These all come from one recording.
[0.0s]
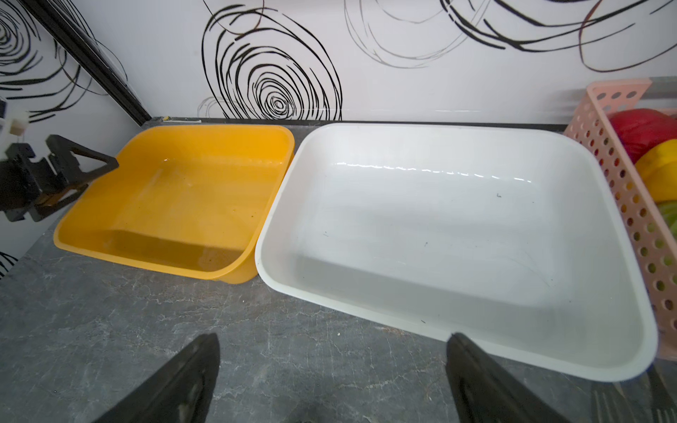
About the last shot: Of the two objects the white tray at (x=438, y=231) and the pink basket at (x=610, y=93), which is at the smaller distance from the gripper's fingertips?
The white tray.
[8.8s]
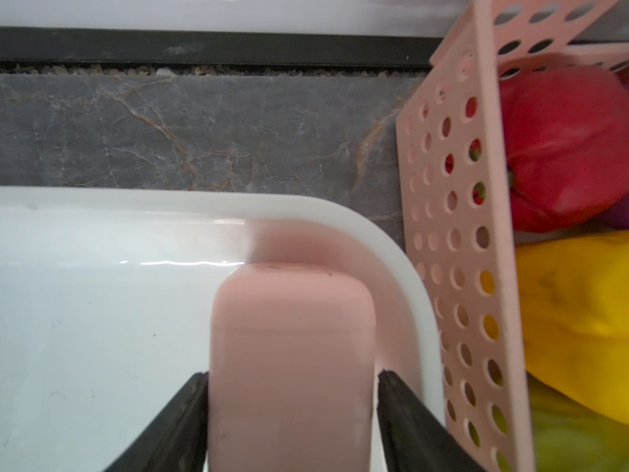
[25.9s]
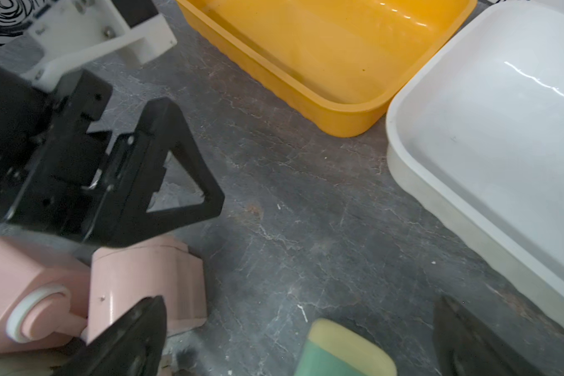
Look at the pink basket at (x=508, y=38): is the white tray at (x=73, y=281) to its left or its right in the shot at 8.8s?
Left.
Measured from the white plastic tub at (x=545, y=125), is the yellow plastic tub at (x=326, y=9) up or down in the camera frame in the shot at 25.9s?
Up.
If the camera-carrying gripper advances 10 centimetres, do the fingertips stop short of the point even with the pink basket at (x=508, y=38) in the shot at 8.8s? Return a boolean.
False
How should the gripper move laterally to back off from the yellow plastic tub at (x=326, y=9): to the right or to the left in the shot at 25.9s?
Left.
